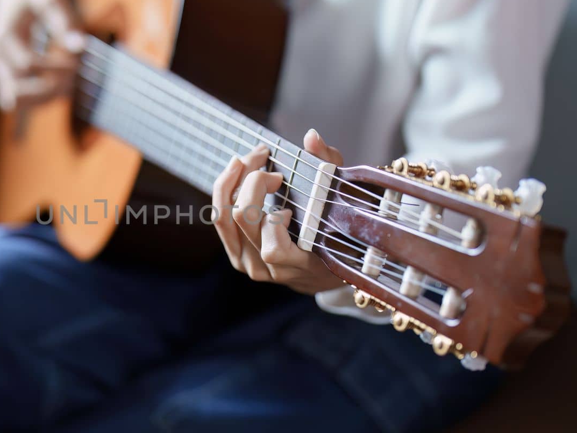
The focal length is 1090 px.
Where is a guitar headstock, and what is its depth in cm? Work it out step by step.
Location: (448, 256)
Endpoints: (328, 198), (565, 315)
Span in the image = √((565 − 328)² + (315 − 198)²) = 264 px
Actual span ≈ 13.3 cm
Depth = focal length × actual span ÷ span in the image = 1090 × 13.3 ÷ 264 = 54.9 cm
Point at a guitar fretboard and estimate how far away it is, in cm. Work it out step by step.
Location: (180, 123)
Endpoints: (79, 73), (313, 185)
Span in the image = √((313 − 79)² + (185 − 73)²) = 259 px
Actual span ≈ 17.9 cm
Depth = focal length × actual span ÷ span in the image = 1090 × 17.9 ÷ 259 = 75.3 cm
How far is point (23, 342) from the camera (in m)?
0.838
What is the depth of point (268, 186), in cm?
62.0
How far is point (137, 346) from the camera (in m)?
0.852
